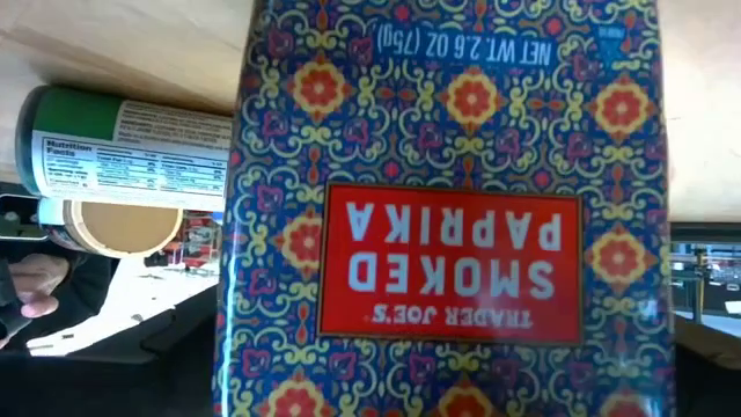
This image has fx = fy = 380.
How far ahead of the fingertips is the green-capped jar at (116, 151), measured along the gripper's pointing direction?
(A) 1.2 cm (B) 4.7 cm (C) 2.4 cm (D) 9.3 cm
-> A
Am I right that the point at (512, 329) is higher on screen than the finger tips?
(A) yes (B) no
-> B
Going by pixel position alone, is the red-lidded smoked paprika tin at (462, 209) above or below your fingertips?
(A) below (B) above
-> B
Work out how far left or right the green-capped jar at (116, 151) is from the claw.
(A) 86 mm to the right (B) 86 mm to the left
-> B
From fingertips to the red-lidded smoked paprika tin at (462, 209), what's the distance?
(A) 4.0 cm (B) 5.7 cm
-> B
